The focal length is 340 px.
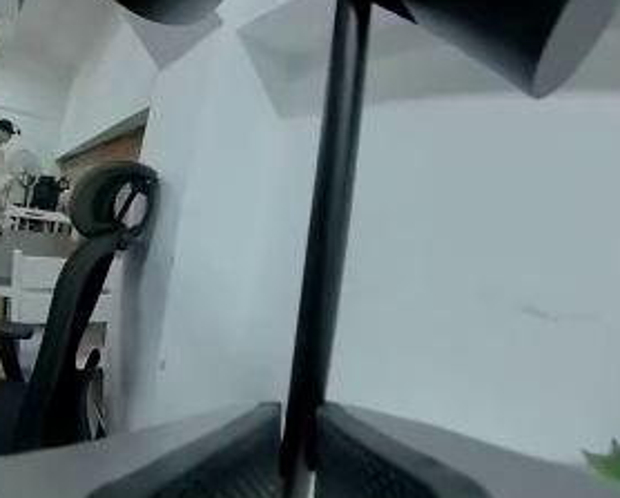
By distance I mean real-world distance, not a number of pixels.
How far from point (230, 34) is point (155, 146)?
0.34m

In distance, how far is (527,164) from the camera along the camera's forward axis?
1.287 ft

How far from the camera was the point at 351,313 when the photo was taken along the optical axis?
557 mm

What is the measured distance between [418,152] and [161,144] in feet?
1.95

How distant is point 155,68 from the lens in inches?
43.77

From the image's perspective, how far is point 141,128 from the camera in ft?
4.95

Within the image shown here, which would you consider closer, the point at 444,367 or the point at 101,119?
the point at 444,367

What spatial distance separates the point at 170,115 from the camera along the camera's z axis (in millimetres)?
735

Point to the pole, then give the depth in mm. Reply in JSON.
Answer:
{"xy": [324, 226], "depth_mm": 105}

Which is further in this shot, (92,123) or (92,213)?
(92,123)

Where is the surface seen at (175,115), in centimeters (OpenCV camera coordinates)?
(-31.2, -31.1, 71.3)

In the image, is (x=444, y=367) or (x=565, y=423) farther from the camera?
(x=444, y=367)

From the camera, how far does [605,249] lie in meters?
0.32

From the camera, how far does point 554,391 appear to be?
34.5 centimetres

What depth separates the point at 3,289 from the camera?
83.3cm

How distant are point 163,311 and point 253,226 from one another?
26.1 cm

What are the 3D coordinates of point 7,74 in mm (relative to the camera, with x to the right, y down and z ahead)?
(-3810, -2190, 3036)

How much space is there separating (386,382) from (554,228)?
0.32 metres
